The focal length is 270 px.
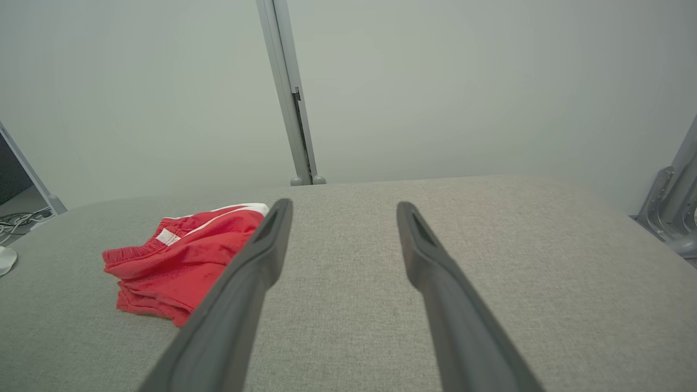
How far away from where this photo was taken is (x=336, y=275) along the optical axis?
0.956 feet

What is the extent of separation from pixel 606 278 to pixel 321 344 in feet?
0.954

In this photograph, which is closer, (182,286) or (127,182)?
(182,286)

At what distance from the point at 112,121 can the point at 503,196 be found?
101.2 cm

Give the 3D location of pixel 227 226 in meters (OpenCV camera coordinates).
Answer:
(-0.141, 0.040, 0.317)

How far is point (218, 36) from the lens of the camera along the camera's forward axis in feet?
2.029

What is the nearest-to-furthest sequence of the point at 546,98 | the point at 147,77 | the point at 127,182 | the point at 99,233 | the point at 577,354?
the point at 577,354
the point at 99,233
the point at 546,98
the point at 147,77
the point at 127,182

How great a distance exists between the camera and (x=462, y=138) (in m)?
0.688

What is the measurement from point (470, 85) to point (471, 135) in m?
0.126

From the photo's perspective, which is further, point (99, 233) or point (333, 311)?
point (99, 233)

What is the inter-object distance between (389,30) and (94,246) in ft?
2.243

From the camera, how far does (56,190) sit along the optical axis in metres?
0.920

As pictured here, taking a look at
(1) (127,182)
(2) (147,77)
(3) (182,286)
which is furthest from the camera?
(1) (127,182)

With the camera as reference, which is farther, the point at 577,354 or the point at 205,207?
the point at 205,207

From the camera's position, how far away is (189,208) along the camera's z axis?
46.9 centimetres

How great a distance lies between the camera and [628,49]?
53.7 cm

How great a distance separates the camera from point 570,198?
0.381 metres

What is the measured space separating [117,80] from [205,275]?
749 mm

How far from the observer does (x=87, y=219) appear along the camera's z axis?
19.43 inches

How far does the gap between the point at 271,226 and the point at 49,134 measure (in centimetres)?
117.6

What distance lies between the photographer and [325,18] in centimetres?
58.2

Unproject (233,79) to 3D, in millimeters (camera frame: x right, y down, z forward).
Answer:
(-284, -287, 669)

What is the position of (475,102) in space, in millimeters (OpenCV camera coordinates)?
(316, -220, 639)
